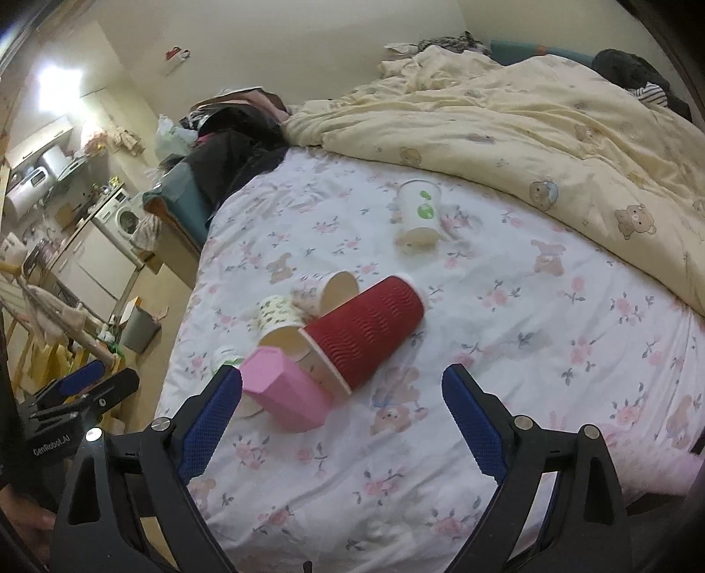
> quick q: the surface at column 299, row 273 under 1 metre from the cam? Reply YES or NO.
YES
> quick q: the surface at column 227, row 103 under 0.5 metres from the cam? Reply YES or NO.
NO
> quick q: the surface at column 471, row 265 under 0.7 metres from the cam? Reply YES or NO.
YES
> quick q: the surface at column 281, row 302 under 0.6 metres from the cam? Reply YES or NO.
YES
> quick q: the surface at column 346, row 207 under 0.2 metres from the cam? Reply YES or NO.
NO
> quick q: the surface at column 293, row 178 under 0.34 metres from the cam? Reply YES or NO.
NO
